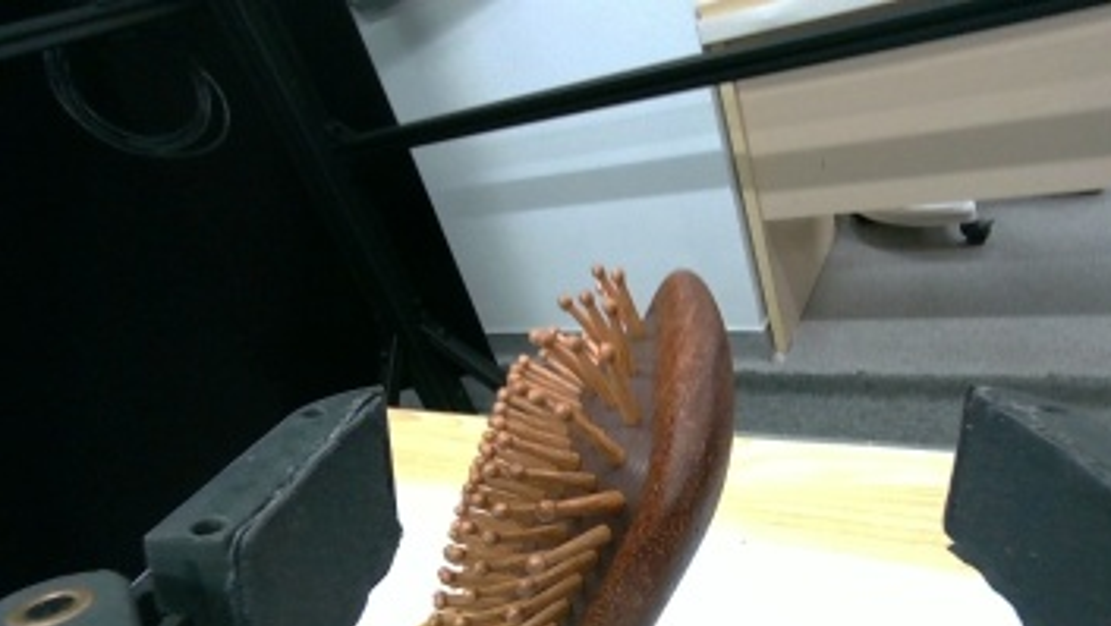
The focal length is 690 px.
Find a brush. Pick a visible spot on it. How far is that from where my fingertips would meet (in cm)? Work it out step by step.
Where the fingertips would meet: at (666, 416), depth ≈ 11.2 cm
Brush: at (596, 470), depth ≈ 11.8 cm
Ahead = object depth - fingertip depth = 11.8 - 11.2 = 0.6 cm
Right of the fingertips ≈ -1.2 cm
Down from the fingertips ≈ 1.0 cm
Distance = sqrt(ahead^2 + right^2 + down^2) = sqrt(0.6^2 + (-1.2)^2 + 1.0^2) = 1.7 cm
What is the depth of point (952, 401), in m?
1.257
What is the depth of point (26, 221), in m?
1.064
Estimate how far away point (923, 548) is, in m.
0.321
